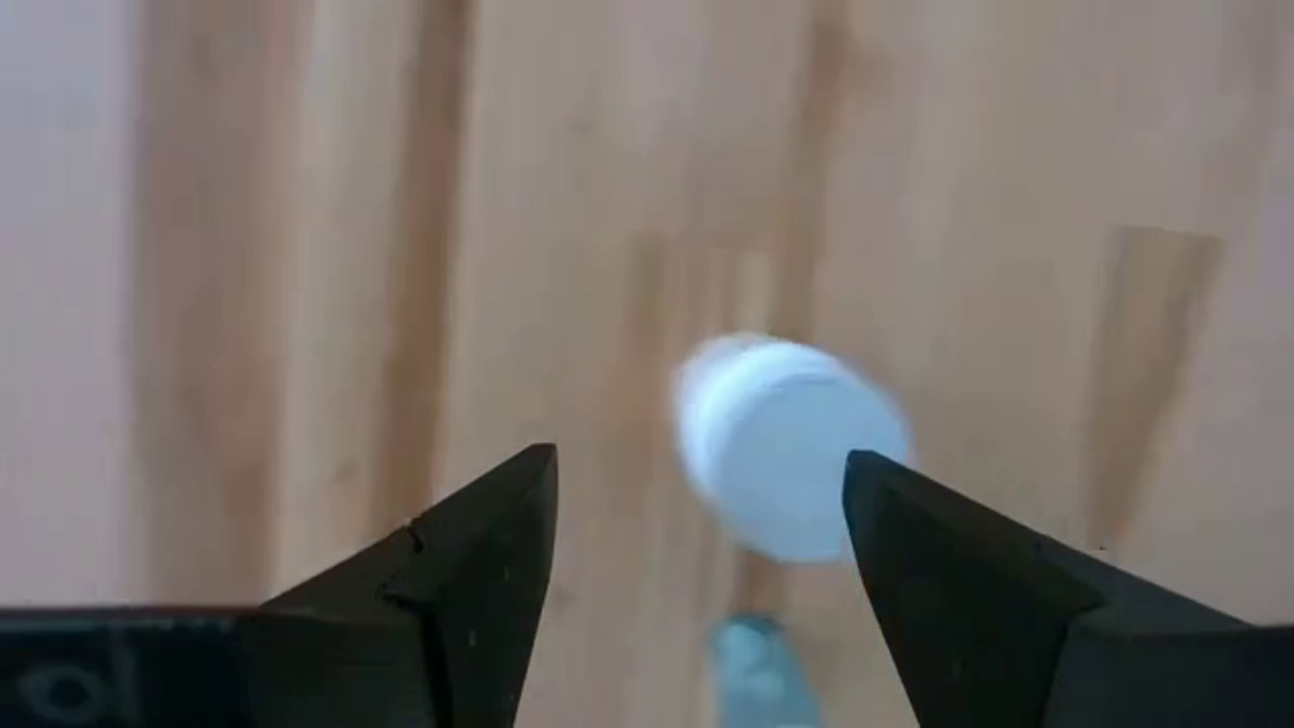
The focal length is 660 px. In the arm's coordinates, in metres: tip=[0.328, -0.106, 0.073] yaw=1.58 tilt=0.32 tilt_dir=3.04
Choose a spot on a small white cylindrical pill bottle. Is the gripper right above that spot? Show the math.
Small white cylindrical pill bottle: at (789, 449)
Going straight down, the gripper lands at: (694, 455)
Gap right in the picture ≈ 0.020 m
Gap up in the picture ≈ 0.002 m
Picture right, in the arm's axes = (cos(yaw), sin(yaw)) = (cos(1.58), sin(1.58)) = (-0.009, 1.000)
Picture up, in the arm's axes = (-sin(yaw), cos(yaw)) = (-1.000, -0.009)
Move = gap right × picture right + gap up × picture up = 0.020 × (-0.009, 1.000) + 0.002 × (-1.000, -0.009) = (-0.002, 0.020) m
New position = tip + move = (0.328, -0.106) + (-0.002, 0.020) = (0.326, -0.086) m
Distance to move = √((-0.002)² + 0.020²) = 0.02010 m
Lined up (within 0.02 m)? 0.02010 ≥ 0.02, so no
